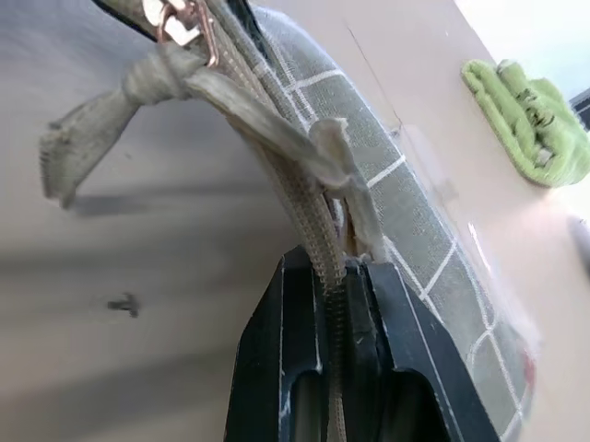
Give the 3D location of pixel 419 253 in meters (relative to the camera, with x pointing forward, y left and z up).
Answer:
(0.120, -0.043, -0.011)

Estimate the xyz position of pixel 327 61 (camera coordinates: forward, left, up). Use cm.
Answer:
(12.4, -1.3, 5.4)

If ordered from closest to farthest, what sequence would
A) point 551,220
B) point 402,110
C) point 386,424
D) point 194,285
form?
point 386,424, point 194,285, point 402,110, point 551,220

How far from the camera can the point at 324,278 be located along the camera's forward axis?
2.94 inches

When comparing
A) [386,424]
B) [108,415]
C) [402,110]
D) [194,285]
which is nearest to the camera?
[386,424]

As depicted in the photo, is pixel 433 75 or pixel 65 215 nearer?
pixel 65 215

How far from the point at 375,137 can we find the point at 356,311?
7.5 cm

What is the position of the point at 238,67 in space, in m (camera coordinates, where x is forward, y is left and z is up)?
(0.070, 0.010, 0.030)

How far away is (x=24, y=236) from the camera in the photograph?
0.318 feet

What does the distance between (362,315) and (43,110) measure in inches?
4.62

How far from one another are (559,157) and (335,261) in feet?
1.177

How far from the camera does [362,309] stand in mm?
67

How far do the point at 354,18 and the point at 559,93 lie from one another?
0.240 meters

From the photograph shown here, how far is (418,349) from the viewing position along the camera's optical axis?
6.1 centimetres

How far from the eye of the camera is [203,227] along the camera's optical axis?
0.420 ft

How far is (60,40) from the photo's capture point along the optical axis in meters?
0.132

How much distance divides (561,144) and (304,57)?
33.1cm

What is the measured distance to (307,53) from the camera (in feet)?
0.387

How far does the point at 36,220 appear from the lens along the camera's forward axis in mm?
100

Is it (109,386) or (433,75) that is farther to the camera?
(433,75)

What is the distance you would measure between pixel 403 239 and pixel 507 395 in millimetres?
74

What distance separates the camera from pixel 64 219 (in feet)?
0.343

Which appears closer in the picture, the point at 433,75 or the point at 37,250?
the point at 37,250
